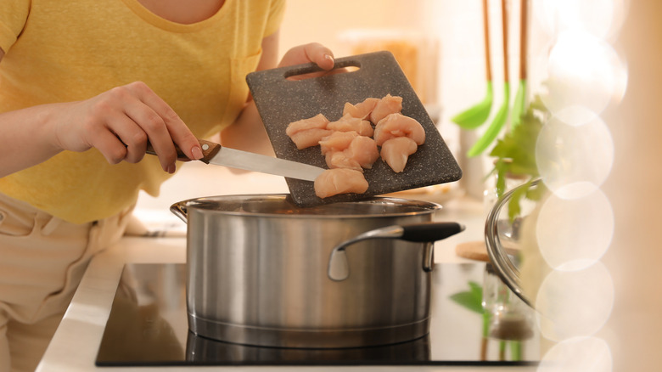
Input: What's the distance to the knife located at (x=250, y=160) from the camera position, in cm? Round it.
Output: ~92 centimeters
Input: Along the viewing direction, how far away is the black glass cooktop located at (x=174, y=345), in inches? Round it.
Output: ~32 inches
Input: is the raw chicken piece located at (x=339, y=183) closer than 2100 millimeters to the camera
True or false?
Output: true
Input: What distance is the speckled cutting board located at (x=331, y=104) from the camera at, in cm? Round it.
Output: ~108 centimeters
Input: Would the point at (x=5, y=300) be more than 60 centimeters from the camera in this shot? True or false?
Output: true
